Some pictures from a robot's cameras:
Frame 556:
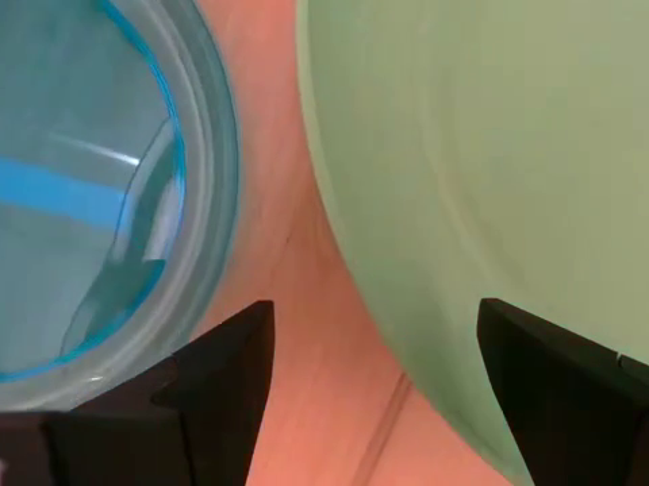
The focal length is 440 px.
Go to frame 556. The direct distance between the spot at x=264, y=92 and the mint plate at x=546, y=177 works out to 9.0 cm.
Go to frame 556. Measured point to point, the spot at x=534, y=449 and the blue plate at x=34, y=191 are 14.2 cm apart.
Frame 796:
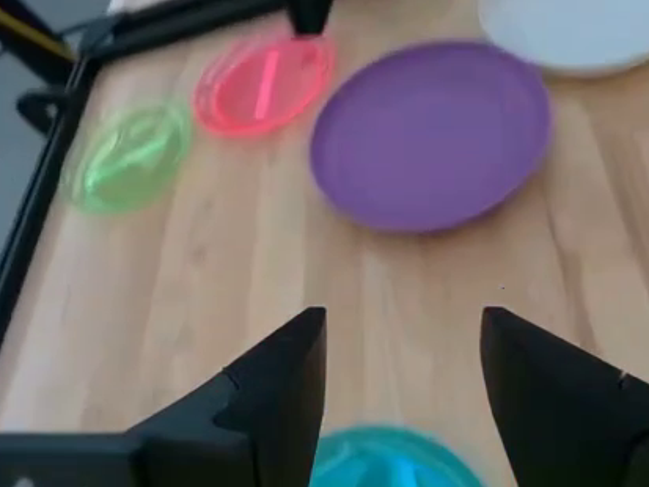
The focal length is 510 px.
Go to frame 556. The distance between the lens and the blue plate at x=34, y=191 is 12.7 cm.
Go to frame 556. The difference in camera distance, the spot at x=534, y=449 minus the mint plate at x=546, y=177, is -5.2 cm.
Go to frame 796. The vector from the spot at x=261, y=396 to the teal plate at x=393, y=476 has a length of 27.9 cm.
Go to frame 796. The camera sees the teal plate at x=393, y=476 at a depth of 31.1 cm.
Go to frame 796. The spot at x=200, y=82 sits 59.1 cm from the camera.
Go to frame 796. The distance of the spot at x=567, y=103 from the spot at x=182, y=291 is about 35.9 cm.
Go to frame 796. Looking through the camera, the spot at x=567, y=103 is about 40.4 cm away.
